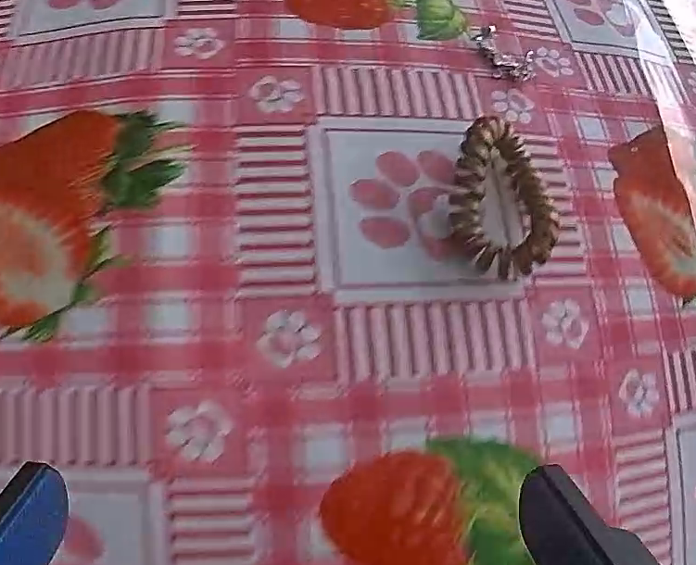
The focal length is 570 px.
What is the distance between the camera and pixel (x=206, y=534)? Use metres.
0.155m
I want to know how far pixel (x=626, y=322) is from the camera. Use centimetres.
20.2cm
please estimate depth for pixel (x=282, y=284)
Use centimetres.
18.5cm
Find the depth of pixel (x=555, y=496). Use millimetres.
96mm
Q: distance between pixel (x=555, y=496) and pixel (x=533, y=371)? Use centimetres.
9.7cm
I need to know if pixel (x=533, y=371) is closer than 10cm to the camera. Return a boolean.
false
